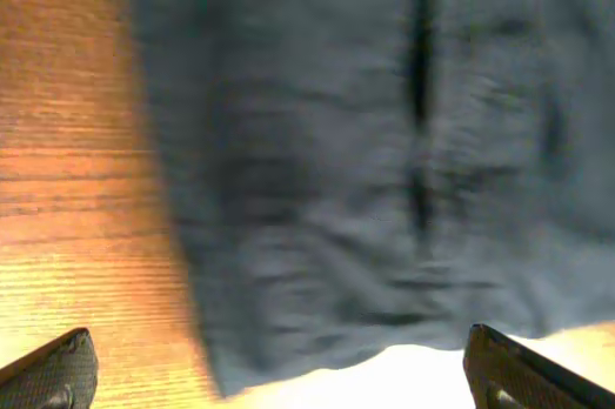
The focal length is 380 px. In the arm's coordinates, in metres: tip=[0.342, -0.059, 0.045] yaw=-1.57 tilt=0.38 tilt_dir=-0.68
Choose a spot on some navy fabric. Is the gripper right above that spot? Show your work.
Navy fabric: pixel (406, 142)
Spot straight below the gripper: (244, 273)
Offset right in the image ≈ 0.068 m
Offset up in the image ≈ 0.052 m
Image right, in the arm's axes = (cos(yaw), sin(yaw)) = (cos(-1.57), sin(-1.57)) = (0.001, -1.000)
Image up, in the arm's axes = (-sin(yaw), cos(yaw)) = (1.000, 0.001)
Move = offset right × image right + offset up × image up = 0.068 × (0.001, -1.000) + 0.052 × (1.000, 0.001) = (0.052, -0.068) m
New position = tip + move = (0.342, -0.059) + (0.052, -0.068) = (0.394, -0.127) m
Length of the move = √(0.052² + (-0.068)²) = 0.086 m
Lined up (within 0.02 m)? 0.086 ≥ 0.02, so no
